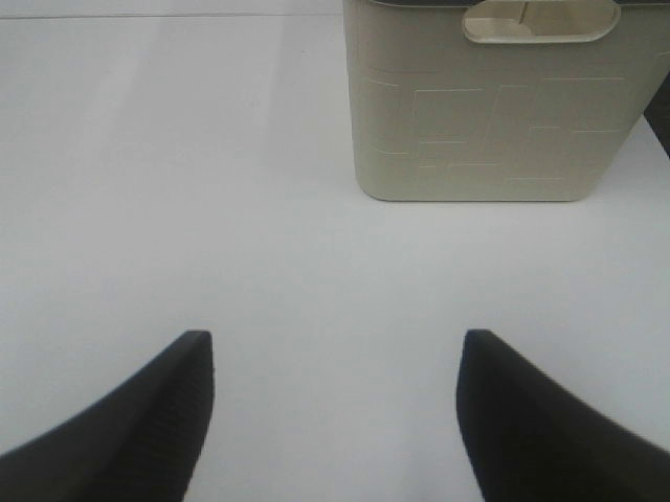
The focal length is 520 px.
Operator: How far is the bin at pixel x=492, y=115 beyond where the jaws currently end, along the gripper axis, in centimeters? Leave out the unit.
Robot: 25.2
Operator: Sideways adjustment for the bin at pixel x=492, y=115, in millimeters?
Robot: right 110
